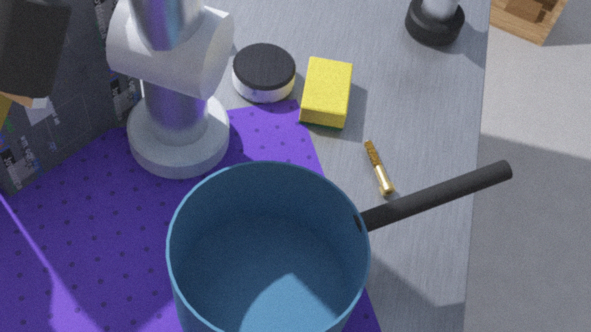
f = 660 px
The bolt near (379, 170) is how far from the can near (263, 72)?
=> About 20.1 centimeters
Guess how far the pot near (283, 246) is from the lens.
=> About 77.1 centimeters
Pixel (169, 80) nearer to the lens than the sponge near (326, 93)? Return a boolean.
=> True
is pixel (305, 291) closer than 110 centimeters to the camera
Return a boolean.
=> True
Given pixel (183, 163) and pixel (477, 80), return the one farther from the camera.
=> Pixel (477, 80)
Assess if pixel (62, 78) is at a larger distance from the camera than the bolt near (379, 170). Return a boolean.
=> False
